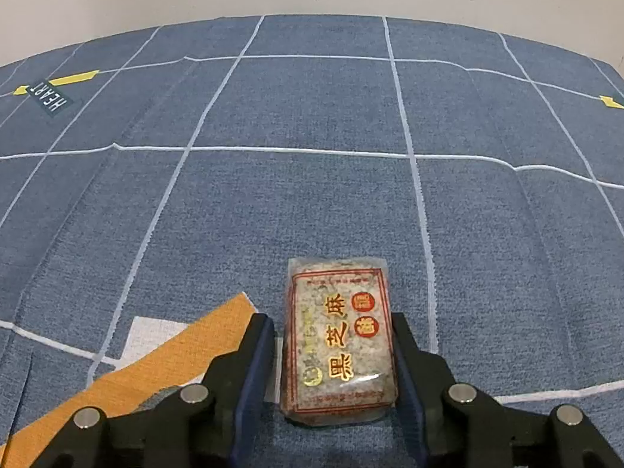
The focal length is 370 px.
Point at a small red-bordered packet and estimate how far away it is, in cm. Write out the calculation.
Location: (339, 349)
Edge pixels: (284, 341), (392, 342)
Span in the image = √((392 − 284)² + (342 − 341)²) = 108 px
Real span ≈ 3.2 cm
Distance from the camera = focal length × real span / span in the image = 370 × 3.2 / 108 = 11.0 cm
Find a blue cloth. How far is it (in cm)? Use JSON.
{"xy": [571, 255], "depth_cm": 14.5}
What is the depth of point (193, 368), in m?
0.12
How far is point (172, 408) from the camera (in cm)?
6.8
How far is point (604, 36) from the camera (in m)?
0.30
